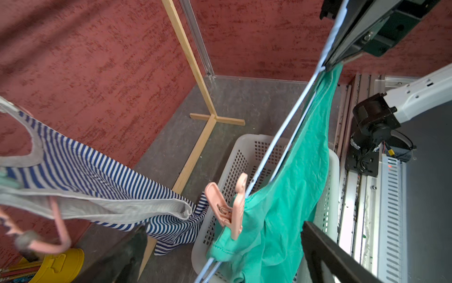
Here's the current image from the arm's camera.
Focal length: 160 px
Operator: Using the pink clothespin seen at (229, 215) as the baseline, is the laundry basket seen at (252, 144) farther from the camera or closer to it?
Robot: Farther
Operator: If the gripper moves right, does it get farther from the laundry basket seen at (252, 144)?
Robot: No
Operator: To bring the pink clothespin seen at (229, 215) over to the laundry basket seen at (252, 144), does the robot need to move it down or up in the image?
Robot: Up
